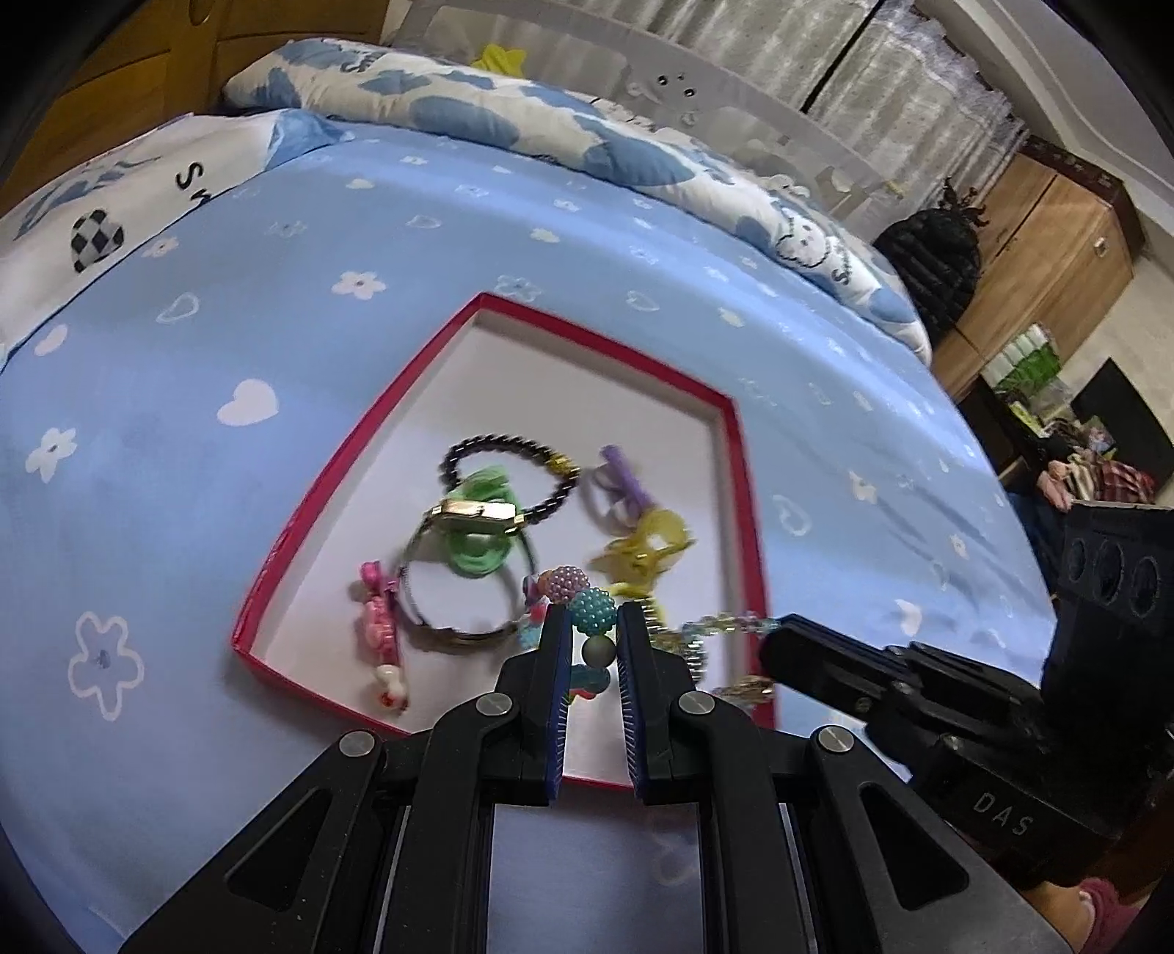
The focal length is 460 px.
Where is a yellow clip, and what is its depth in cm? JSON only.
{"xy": [637, 558], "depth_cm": 21.6}
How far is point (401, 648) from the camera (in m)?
0.161
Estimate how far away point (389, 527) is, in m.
0.192
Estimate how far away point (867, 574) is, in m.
0.328
